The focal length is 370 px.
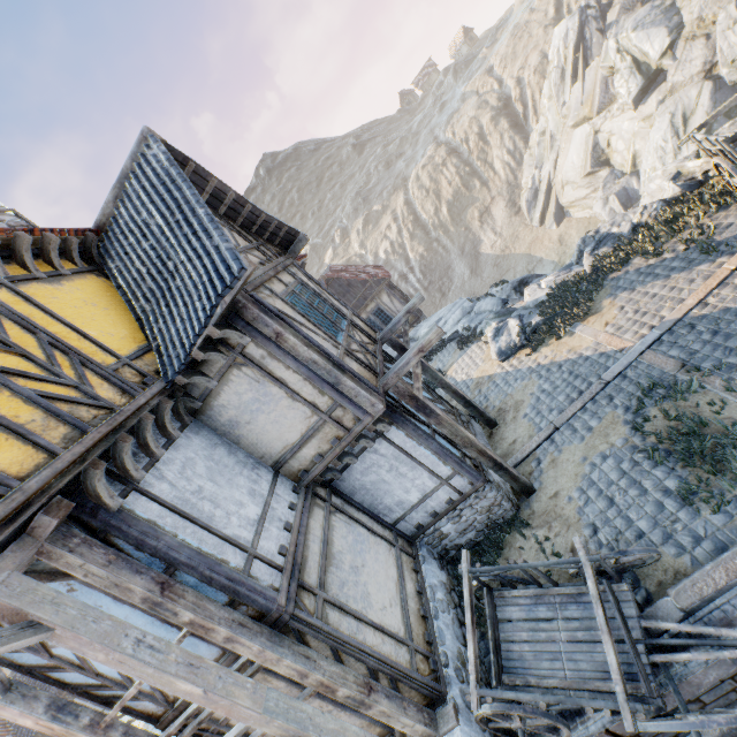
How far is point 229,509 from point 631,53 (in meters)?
36.7

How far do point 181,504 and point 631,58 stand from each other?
3696cm

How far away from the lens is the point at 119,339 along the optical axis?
5.74 m

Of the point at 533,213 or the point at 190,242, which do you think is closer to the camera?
the point at 190,242

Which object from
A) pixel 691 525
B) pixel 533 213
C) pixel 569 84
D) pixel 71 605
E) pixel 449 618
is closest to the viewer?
pixel 71 605

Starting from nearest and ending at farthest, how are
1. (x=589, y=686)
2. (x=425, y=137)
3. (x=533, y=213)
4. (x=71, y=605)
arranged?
(x=71, y=605)
(x=589, y=686)
(x=533, y=213)
(x=425, y=137)

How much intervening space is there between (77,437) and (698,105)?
33.0 meters

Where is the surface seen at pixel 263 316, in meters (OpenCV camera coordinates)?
(-1.64, -0.81, 5.73)

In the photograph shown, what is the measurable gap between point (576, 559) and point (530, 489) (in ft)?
10.3

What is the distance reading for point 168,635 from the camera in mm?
4824

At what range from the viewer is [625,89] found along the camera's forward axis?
2589 centimetres

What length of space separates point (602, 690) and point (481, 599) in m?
2.59

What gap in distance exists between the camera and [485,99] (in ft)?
166

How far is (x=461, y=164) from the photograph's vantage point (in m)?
49.6

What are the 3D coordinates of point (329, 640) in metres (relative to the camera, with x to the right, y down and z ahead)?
(-0.52, 3.65, 4.95)

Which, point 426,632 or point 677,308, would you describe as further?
point 677,308

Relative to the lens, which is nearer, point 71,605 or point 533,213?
point 71,605

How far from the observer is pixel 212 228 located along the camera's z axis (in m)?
5.46

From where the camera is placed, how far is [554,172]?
116 feet

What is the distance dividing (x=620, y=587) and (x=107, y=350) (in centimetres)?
783

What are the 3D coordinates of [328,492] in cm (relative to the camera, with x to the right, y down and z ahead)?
(-80, 250, 745)

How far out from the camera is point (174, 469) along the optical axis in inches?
209

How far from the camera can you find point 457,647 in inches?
245
